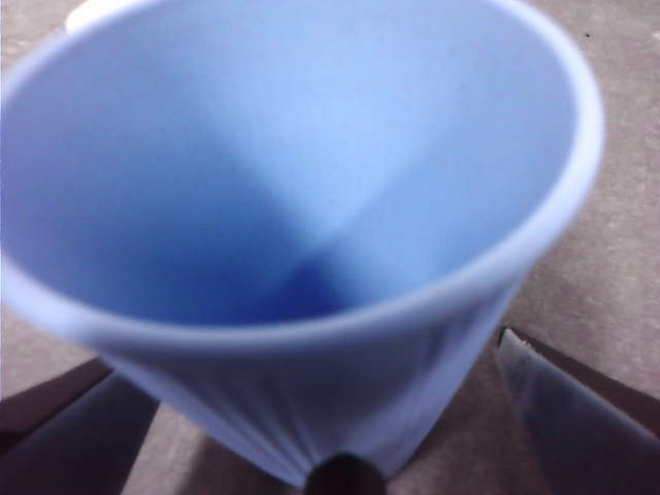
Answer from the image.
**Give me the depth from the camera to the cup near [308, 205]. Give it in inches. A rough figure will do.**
5 inches

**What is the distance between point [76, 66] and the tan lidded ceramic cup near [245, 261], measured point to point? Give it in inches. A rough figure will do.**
not found

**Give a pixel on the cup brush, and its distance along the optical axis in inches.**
can't see any cup brush

